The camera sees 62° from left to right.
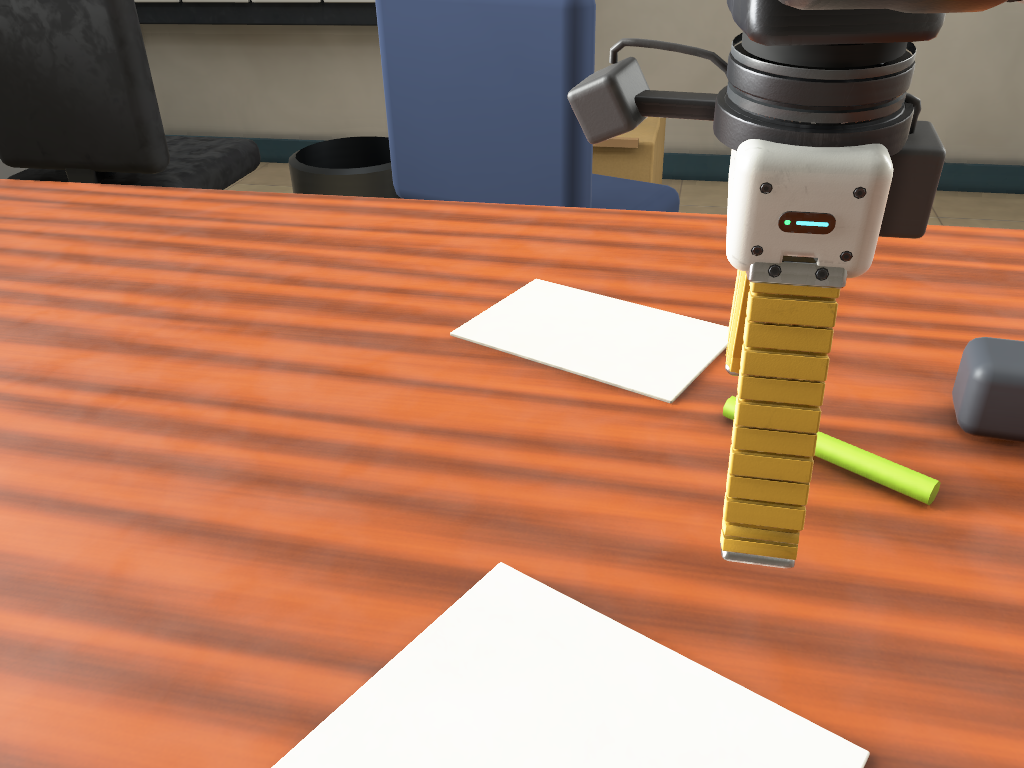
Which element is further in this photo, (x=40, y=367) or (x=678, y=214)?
(x=678, y=214)

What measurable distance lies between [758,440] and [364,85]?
356.6cm

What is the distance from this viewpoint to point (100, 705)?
399 mm

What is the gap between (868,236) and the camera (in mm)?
300

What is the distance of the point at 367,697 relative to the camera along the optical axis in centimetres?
39.6

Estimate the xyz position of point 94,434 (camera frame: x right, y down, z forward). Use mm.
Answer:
(-289, 35, 597)

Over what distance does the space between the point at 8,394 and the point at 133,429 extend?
125mm

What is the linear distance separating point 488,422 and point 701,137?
120.94 inches

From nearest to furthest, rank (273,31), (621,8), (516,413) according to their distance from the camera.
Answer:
(516,413) → (621,8) → (273,31)

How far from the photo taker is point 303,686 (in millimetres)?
406

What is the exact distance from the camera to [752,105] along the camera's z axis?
0.303 metres

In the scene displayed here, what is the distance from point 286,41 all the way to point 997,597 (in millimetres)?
3678

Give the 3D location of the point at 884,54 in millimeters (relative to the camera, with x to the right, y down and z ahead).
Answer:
(123, -109, 285)

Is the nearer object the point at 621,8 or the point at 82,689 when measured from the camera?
the point at 82,689

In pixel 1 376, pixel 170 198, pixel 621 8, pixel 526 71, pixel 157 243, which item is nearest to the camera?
pixel 1 376

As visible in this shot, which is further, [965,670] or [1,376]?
[1,376]

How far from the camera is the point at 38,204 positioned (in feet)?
3.392

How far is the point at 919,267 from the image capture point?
80.8 centimetres

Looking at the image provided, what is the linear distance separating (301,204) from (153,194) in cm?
20.0

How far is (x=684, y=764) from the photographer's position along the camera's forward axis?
0.362 m

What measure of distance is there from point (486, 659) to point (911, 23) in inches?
12.44

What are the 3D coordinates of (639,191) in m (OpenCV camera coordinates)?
(0.273, -0.413, 1.846)

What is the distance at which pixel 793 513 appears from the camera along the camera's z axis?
1.122 feet
